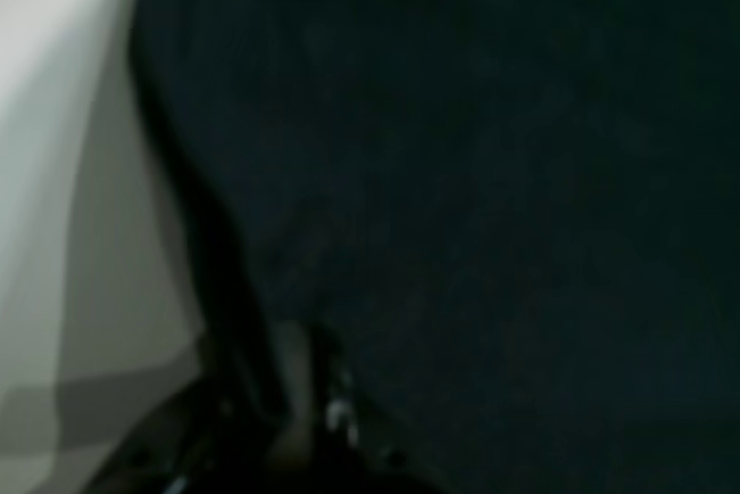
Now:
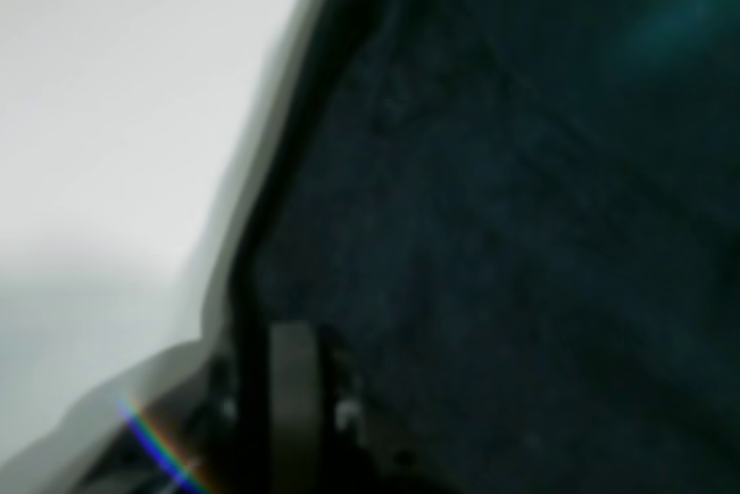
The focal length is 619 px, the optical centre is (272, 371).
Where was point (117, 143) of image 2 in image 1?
out of view
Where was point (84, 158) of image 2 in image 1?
out of view
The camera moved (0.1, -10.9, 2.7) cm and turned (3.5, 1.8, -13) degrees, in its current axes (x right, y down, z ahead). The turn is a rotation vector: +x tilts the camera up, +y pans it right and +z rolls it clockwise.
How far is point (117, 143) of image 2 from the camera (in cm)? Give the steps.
In image 1: out of view, so can't triangulate
Estimated depth ≈ 12.6 cm
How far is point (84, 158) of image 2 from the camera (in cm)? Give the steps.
In image 1: out of view, so can't triangulate
Estimated depth ≈ 12.4 cm
